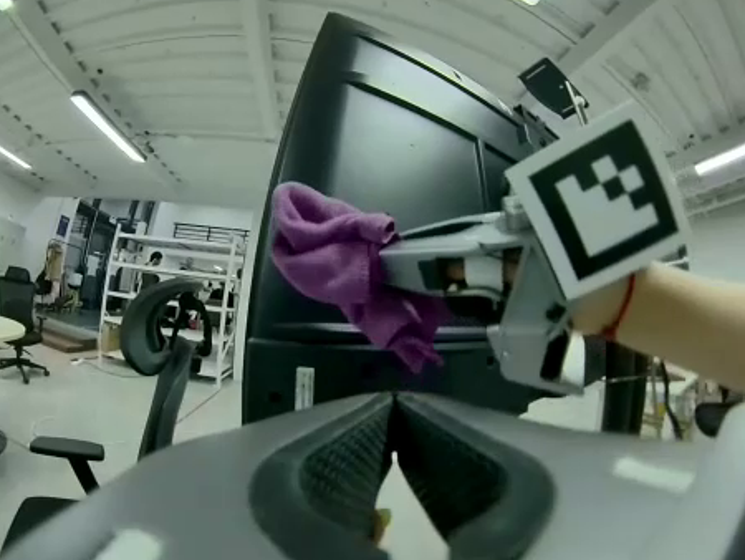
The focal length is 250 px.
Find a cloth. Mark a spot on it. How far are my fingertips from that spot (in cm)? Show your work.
Where the fingertips would meet: pixel (404, 382), depth ≈ 11.0 cm
Cloth: pixel (341, 260), depth ≈ 17.5 cm
Forward = object depth - fingertip depth = 17.5 - 11.0 = 6.5 cm
Right of the fingertips ≈ -4.0 cm
Down from the fingertips ≈ -5.8 cm
Straight-line distance = sqrt(forward^2 + right^2 + down^2) = sqrt(6.5^2 + (-4.0)^2 + (-5.8)^2) = 9.6 cm
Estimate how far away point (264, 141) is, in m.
2.620
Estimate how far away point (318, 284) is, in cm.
17.7
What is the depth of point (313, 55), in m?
0.311
